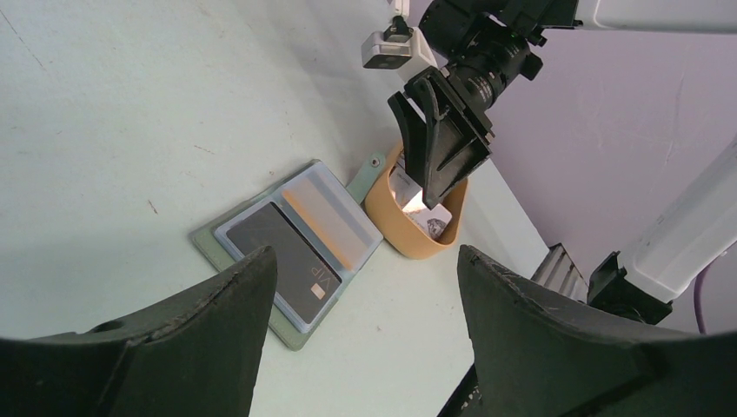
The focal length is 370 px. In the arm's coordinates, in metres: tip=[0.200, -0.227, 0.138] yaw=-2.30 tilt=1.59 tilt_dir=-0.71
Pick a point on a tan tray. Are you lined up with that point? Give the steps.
Tan tray: pixel (401, 227)
Spot straight below the gripper: (225, 348)
Error right in the picture ≈ 0.127 m
Error up in the picture ≈ 0.137 m
Picture right, in the arm's axes = (cos(yaw), sin(yaw)) = (cos(-2.30), sin(-2.30)) = (-0.666, -0.746)
Picture up, in the arm's axes = (-sin(yaw), cos(yaw)) = (0.746, -0.666)
Move = error right · picture right + error up · picture up = 0.127 · (-0.666, -0.746) + 0.137 · (0.746, -0.666) = (0.018, -0.186) m
Goal = tip + move = (0.200, -0.227) + (0.018, -0.186) = (0.218, -0.413) m
Length of the move = √(0.018² + (-0.186)²) = 0.187 m
Lined up (within 0.02 m)? 0.187 ≥ 0.02, so no
